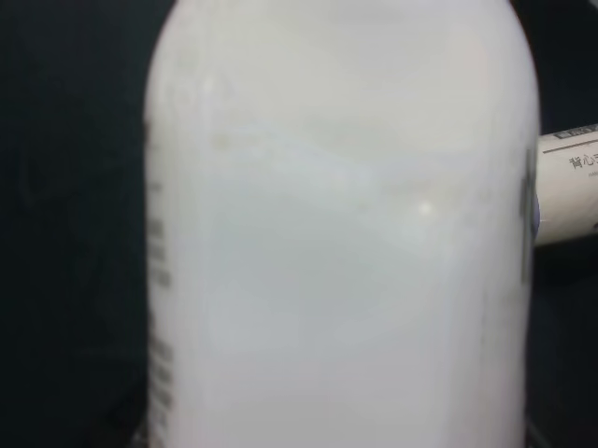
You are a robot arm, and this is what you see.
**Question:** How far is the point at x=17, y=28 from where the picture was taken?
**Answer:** 435 mm

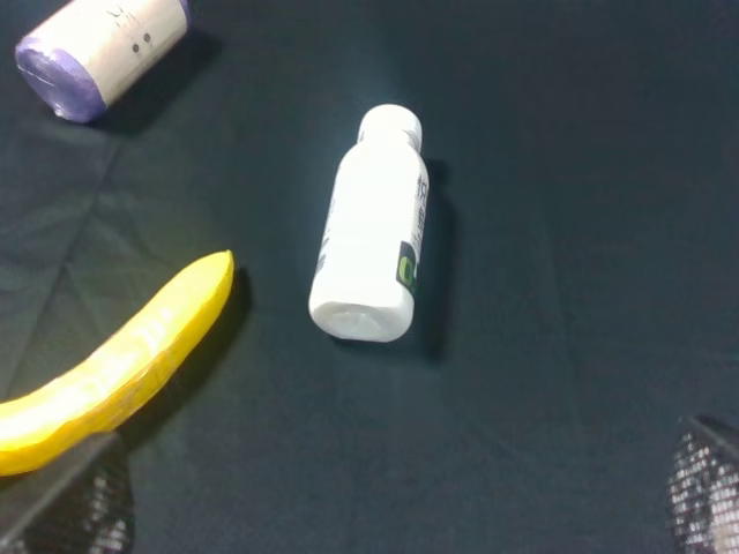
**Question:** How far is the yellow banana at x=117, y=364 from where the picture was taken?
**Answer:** 356 mm

